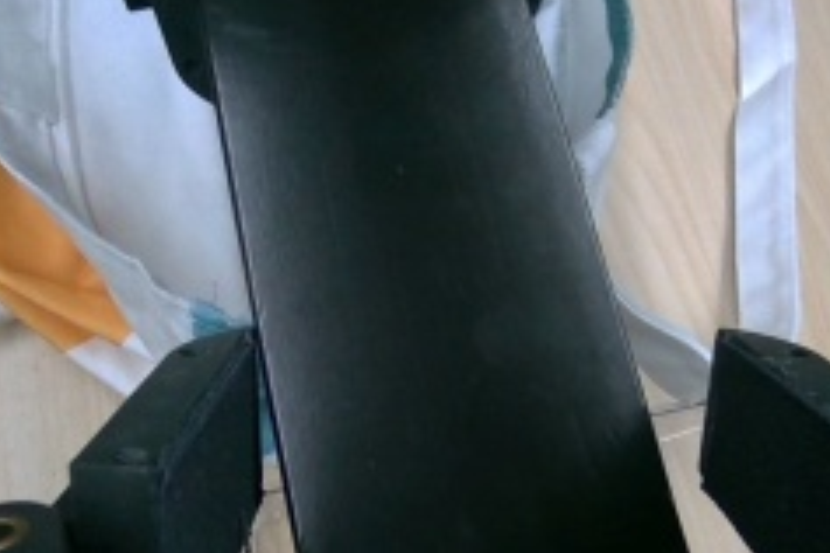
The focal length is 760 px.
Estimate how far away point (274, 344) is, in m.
0.097
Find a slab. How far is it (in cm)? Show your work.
Position in the image: (432, 264)
Endpoints: (258, 321), (596, 242)
Apparent span = sqrt((596 - 258)^2 + (321 - 242)^2) = 347 px
True span ≈ 4.7 cm
Distance from the camera = focal length * true span / apparent span = 760 * 4.7 / 347 = 10.3 cm
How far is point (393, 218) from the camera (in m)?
0.103
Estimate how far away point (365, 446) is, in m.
0.096
